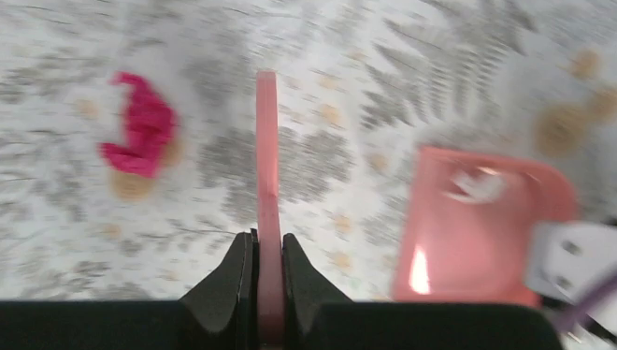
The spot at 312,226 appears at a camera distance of three hundred fifty-eight millimetres.
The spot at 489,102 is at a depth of three hundred forty-six millimetres.
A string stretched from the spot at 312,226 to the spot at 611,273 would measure two hundred nine millimetres.
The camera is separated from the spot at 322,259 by three hundred sixty-six millimetres.
